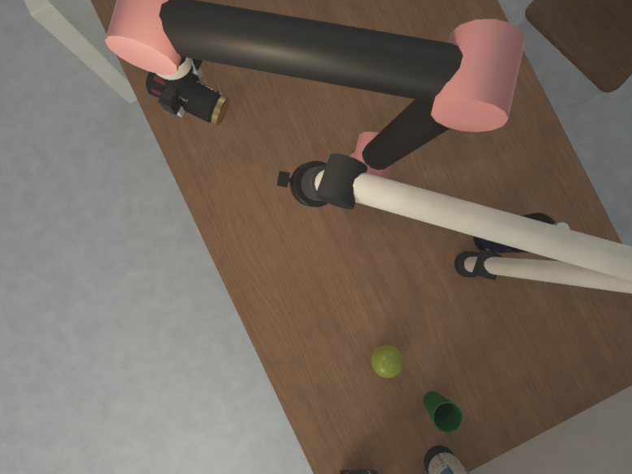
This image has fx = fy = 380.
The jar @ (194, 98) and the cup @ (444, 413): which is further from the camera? Comparing the cup @ (444, 413) and the jar @ (194, 98), the more distant object is the cup.
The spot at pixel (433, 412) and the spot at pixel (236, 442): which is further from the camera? Comparing the spot at pixel (236, 442) and the spot at pixel (433, 412), the more distant object is the spot at pixel (236, 442).
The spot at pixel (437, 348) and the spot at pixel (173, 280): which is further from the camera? Comparing the spot at pixel (173, 280) and the spot at pixel (437, 348), the more distant object is the spot at pixel (173, 280).
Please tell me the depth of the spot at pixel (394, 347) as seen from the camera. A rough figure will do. Measured from the camera, the spot at pixel (394, 347) is 1024 mm away.
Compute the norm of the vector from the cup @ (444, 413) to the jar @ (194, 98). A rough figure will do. As the crow flies, the cup @ (444, 413) to the jar @ (194, 98) is 979 mm.
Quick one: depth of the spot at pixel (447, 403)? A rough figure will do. The picture puts the spot at pixel (447, 403) at a depth of 1015 mm.
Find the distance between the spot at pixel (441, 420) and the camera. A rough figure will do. The spot at pixel (441, 420) is at a depth of 993 mm.
